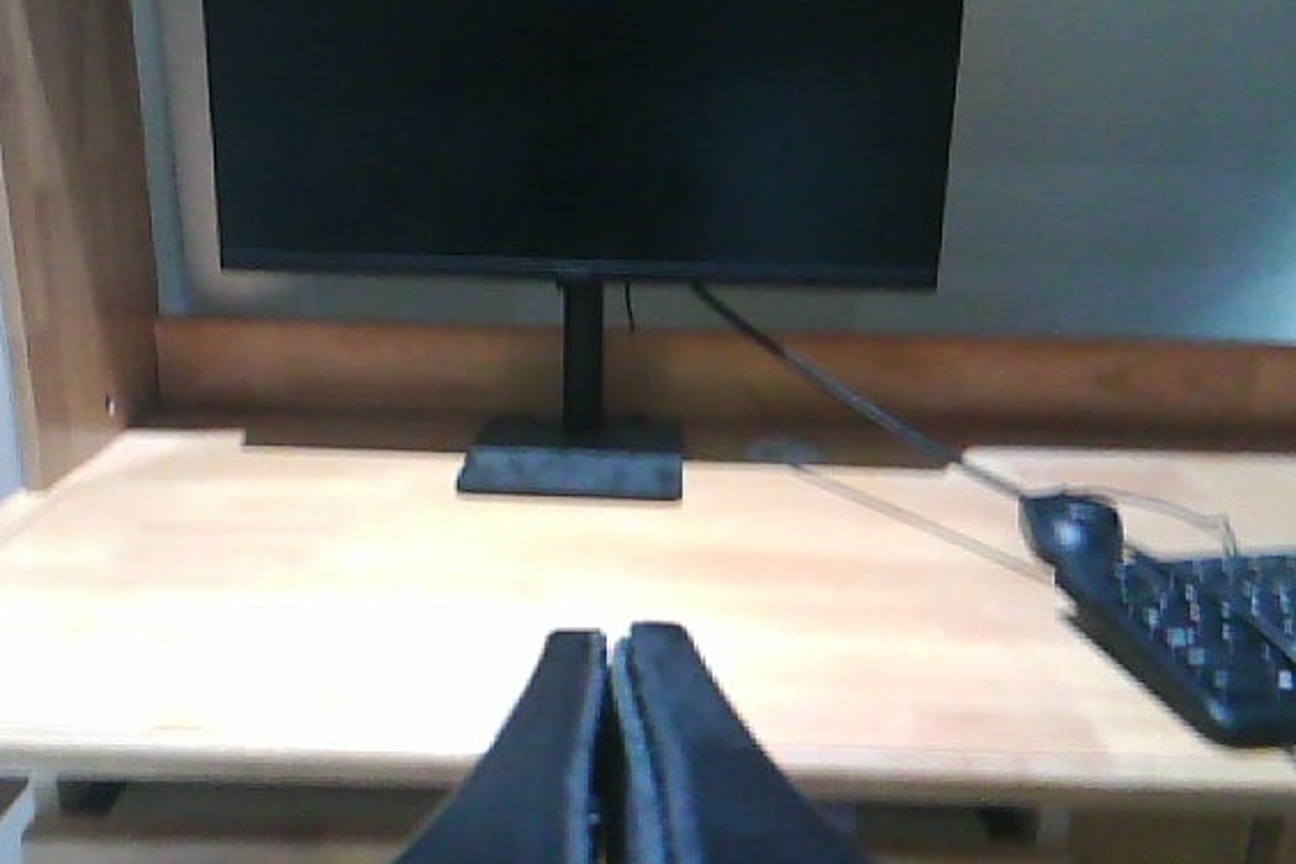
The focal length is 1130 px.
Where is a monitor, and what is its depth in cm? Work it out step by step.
Position in the image: (580, 95)
Edges: (217, 204), (943, 204)
Size in pixels = 943 - 217 = 726 px
Real size ≈ 53.1 cm
Depth = focal length * real size / size in pixels = 1130 * 53.1 / 726 = 82.6 cm
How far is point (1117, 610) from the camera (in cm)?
64.6
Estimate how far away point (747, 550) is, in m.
0.779
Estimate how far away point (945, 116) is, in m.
0.807
